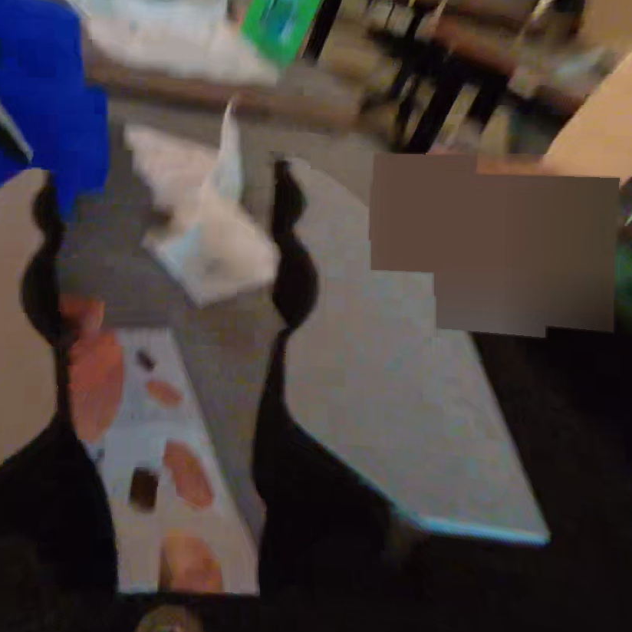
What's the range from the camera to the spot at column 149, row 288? 41.2 cm.
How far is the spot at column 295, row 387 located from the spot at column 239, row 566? 23.1 cm.
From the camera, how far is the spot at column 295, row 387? 8.0 cm.
